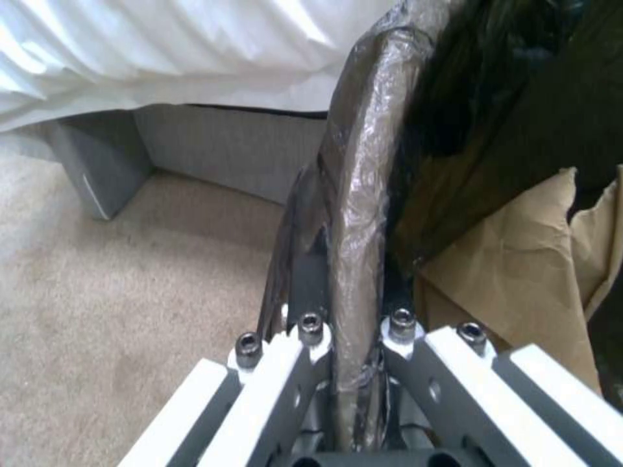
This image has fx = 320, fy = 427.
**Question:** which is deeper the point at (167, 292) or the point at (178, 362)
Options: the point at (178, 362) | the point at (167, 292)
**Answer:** the point at (167, 292)

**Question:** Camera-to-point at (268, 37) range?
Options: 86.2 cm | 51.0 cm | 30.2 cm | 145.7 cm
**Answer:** 30.2 cm

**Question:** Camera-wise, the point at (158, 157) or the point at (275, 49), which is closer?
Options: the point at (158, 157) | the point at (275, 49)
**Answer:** the point at (275, 49)

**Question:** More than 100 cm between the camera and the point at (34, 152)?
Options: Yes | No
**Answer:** No

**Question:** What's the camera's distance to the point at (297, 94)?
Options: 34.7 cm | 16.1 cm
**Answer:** 34.7 cm

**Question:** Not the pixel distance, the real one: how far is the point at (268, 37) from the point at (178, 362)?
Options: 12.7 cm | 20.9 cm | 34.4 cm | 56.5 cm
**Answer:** 34.4 cm

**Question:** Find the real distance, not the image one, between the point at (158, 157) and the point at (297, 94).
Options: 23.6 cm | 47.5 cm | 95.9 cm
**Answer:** 47.5 cm

